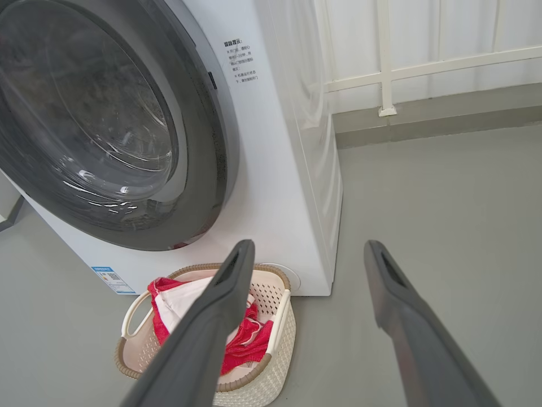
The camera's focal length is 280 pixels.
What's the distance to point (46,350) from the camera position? I'd say 75.5 cm.
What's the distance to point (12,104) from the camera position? I'd say 50.5 cm.
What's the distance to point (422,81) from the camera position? I'd say 122.0 cm.
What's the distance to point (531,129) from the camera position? I'd say 95.5 cm.
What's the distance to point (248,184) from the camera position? I'd say 46.0 cm.
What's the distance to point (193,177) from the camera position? I'd say 42.8 cm.
